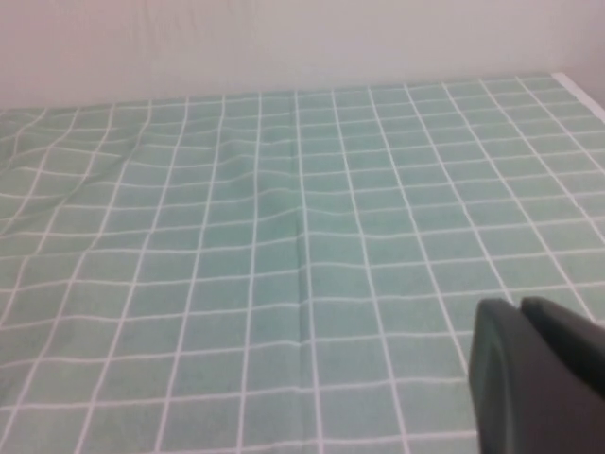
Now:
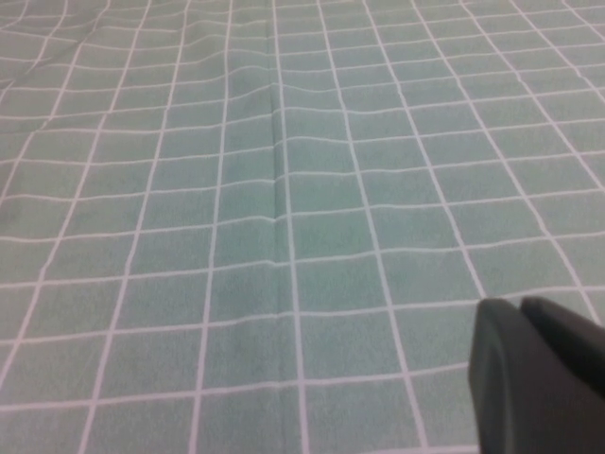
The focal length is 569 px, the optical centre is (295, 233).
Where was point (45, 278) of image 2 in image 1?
[97, 399]
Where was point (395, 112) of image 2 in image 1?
[407, 237]
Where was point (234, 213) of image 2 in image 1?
[264, 337]
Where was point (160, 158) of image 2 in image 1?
[197, 278]
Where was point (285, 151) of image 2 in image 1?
[308, 275]
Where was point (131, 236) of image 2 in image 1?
[172, 358]
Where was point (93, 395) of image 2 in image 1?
out of view
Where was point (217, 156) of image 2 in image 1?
[248, 278]
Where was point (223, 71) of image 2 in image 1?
[253, 191]
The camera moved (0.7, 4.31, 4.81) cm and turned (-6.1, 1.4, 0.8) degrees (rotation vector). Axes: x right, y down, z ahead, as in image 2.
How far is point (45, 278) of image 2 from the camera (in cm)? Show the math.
In image 1: (97, 399)
Lens distortion: small
With the camera's turn undone = (97, 399) rotated by (6.1, -1.4, -0.8) degrees = (88, 339)
Parallax in y = 339 − 278 = 61 px
Pixels from centre = 339 − 233 = 106 px
Depth = (focal length × move down − pixels from centre × move ahead) ÷ parallax = (569 × 4.31 − 106 × 4.81) ÷ 61 = (2452.39 − 509.86) ÷ 61 = 1942.53 ÷ 61 = 31.8 cm
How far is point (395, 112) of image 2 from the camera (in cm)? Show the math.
In image 1: (407, 237)
Lens distortion: small
With the camera's turn undone = (407, 237) rotated by (6.1, -1.4, -0.8) degrees = (393, 175)
Parallax in y = 175 − 112 = 63 px
Pixels from centre = 175 − 233 = -58 px
Depth = (focal length × move down − pixels from centre × move ahead) ÷ parallax = (569 × 4.31 − (-58) × 4.81) ÷ 63 = (2452.39 − (-278.98)) ÷ 63 = 2731.37 ÷ 63 = 43.4 cm
